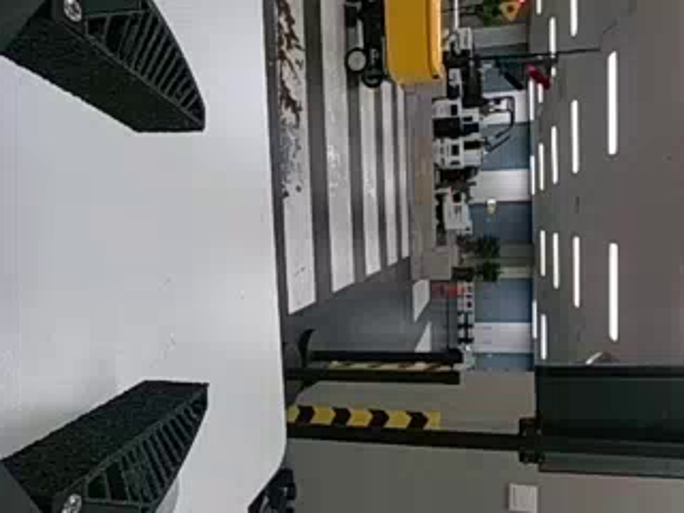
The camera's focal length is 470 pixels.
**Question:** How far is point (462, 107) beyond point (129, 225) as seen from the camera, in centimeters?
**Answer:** 896

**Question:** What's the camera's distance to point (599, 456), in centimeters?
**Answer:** 132

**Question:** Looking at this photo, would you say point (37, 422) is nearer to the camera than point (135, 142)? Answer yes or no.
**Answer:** yes

